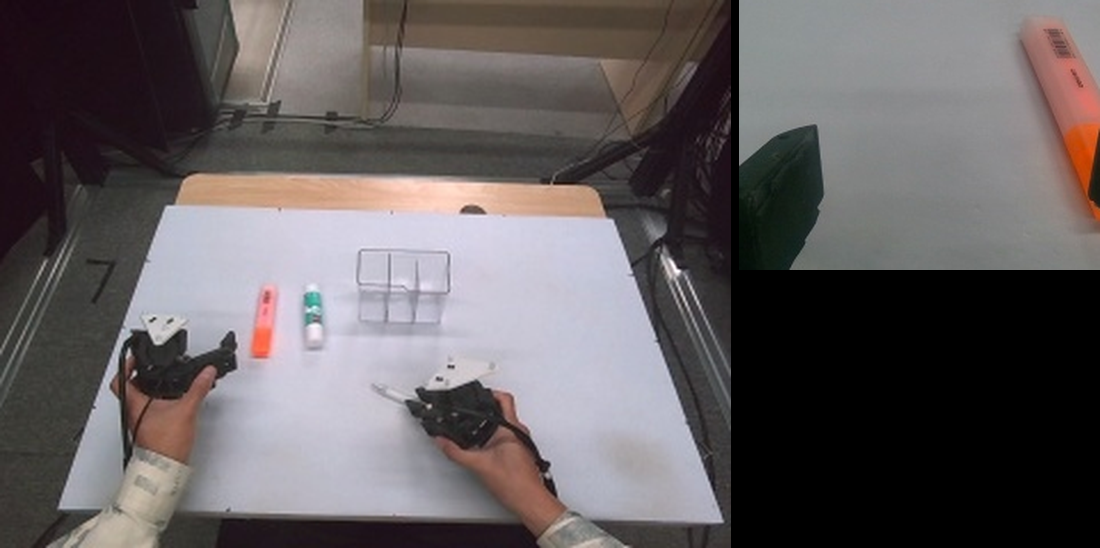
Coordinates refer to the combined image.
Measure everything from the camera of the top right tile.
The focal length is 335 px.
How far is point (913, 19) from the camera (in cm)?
20.2
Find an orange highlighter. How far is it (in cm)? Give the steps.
Location: (1063, 92)
Endpoints: (1051, 108), (1098, 89)
Apparent span = √((1098 − 1051)² + (108 − 89)²) = 51 px
Real span ≈ 2.3 cm
Depth = focal length × real span ÷ apparent span = 335 × 2.3 ÷ 51 = 15.1 cm
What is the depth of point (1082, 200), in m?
0.142
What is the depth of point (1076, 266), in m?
0.126
